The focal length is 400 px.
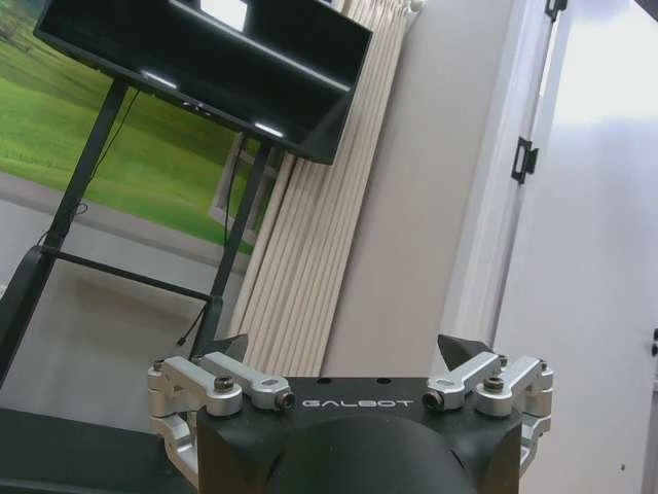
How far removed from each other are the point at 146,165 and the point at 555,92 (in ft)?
4.42

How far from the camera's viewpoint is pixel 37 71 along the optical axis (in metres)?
1.33

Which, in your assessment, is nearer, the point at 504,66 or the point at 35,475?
the point at 35,475

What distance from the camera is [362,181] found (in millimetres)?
1633

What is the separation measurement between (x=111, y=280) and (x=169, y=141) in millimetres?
541

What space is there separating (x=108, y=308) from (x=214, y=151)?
2.236 feet

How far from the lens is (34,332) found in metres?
1.29

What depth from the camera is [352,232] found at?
5.242ft

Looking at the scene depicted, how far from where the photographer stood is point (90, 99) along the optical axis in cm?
138.8

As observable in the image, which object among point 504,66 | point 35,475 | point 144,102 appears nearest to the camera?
point 35,475

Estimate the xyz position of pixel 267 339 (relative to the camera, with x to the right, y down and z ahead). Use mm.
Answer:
(-200, 315, 1437)

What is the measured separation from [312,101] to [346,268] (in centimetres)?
64.5

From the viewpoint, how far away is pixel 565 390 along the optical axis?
1.23 metres

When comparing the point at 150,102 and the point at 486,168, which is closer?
the point at 486,168

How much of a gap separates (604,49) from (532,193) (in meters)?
0.65

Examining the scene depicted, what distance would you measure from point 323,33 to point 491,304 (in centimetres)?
110.6

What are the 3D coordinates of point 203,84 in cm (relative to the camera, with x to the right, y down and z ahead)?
(-38.9, -53.5, 129.1)

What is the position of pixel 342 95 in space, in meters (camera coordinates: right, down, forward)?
(0.069, -0.569, 1.470)

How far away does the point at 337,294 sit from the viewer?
1555 mm

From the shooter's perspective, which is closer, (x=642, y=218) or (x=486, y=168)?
(x=486, y=168)

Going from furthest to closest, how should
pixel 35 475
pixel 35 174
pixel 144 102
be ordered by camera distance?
pixel 144 102 > pixel 35 174 > pixel 35 475

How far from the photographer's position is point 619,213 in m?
1.42

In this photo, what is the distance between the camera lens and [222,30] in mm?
1322
